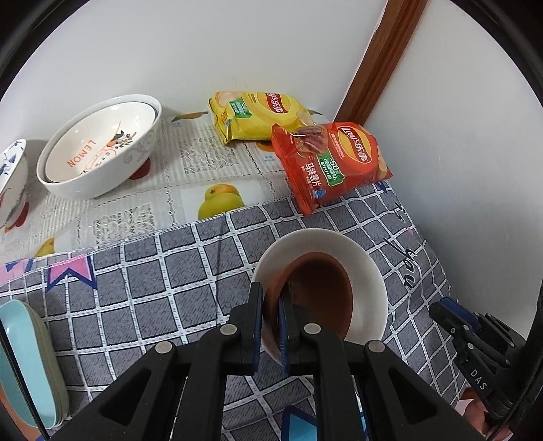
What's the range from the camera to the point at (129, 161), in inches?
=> 7 inches
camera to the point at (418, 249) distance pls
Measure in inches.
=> 10 inches
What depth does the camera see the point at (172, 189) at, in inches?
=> 9 inches
